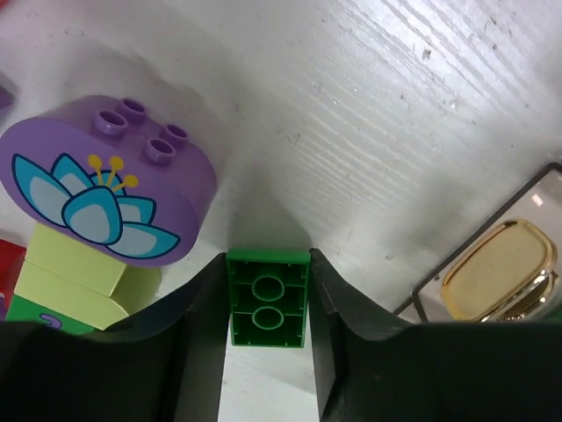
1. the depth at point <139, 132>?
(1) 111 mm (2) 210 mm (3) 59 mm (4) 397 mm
1
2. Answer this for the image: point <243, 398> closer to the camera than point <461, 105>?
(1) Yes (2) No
2
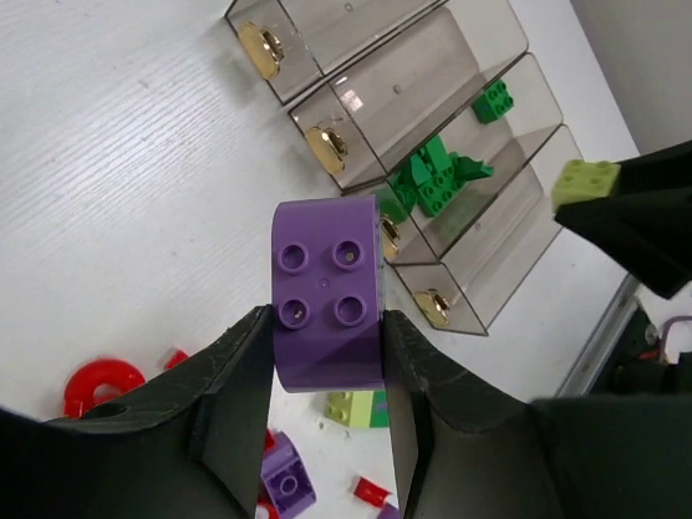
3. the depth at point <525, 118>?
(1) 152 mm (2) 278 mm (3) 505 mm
3
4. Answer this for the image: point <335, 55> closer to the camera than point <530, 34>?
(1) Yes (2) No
1
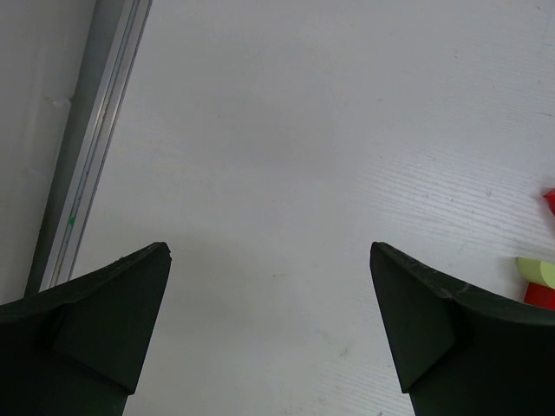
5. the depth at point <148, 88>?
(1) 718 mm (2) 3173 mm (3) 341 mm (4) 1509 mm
3
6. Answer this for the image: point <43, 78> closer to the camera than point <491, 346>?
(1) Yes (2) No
2
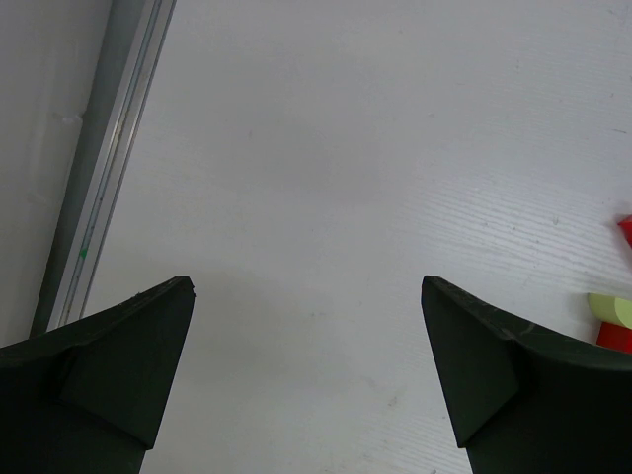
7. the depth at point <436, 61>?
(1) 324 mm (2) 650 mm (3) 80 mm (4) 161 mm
1
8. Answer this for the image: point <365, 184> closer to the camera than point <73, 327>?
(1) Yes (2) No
2
